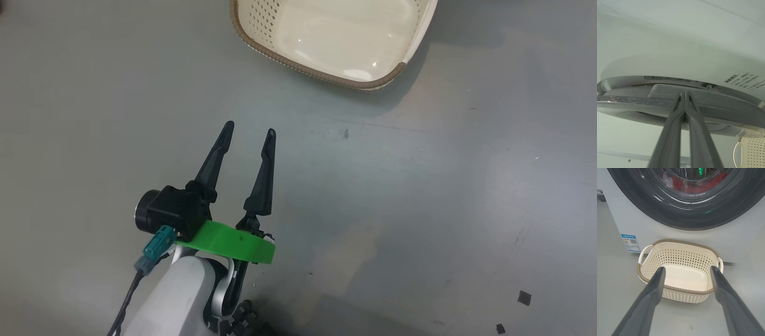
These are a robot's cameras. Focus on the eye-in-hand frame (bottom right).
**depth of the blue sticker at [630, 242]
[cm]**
46.7 cm.

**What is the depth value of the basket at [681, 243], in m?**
0.437 m.

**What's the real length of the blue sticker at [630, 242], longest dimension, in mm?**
85 mm.

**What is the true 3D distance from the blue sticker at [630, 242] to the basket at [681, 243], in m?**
0.214 m.

